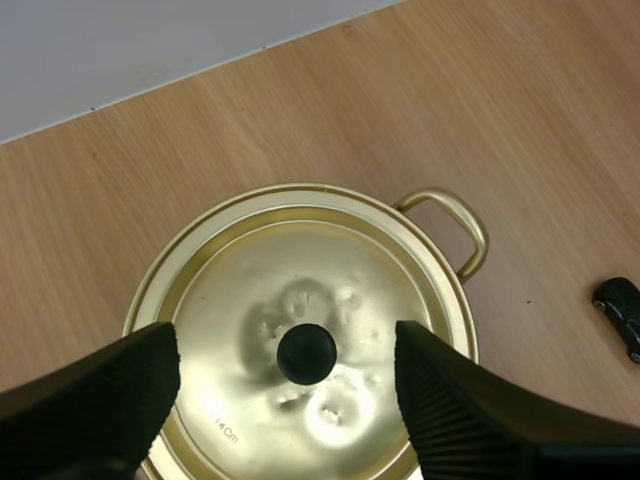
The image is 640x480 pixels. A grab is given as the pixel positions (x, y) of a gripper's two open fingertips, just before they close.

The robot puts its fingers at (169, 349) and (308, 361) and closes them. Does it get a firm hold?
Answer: No

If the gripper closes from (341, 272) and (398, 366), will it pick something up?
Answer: No

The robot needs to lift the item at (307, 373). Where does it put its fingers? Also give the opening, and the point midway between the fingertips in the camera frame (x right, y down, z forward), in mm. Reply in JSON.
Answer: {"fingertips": [[259, 377], [351, 329]], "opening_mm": 47, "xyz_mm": [-9, 53, 180]}

